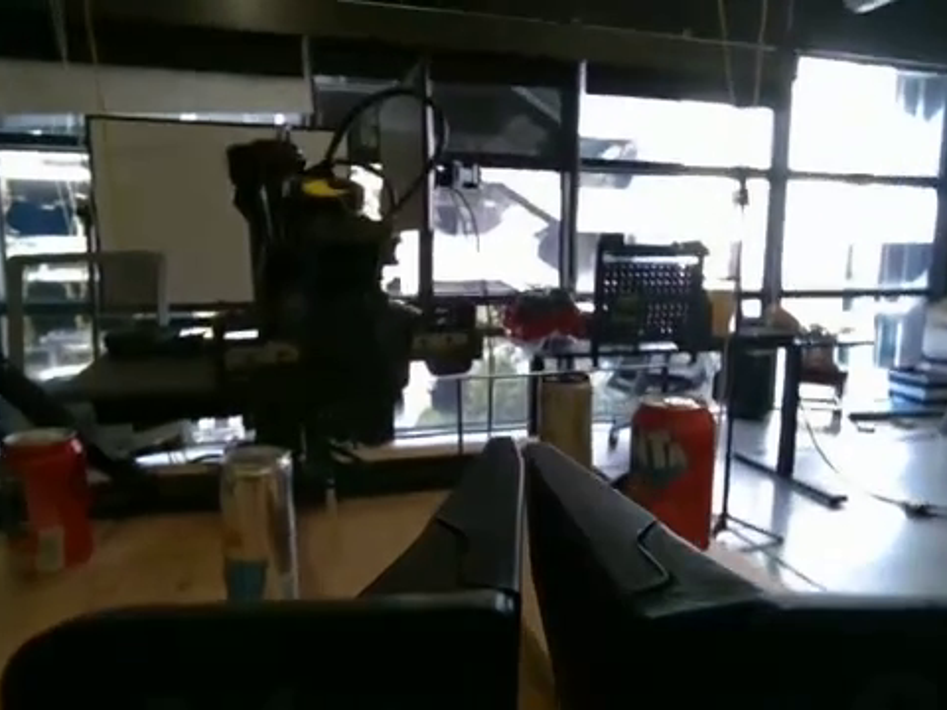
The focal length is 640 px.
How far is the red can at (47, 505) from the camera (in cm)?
55.5
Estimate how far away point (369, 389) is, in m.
0.419
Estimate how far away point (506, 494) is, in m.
0.081
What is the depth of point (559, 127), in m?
3.900
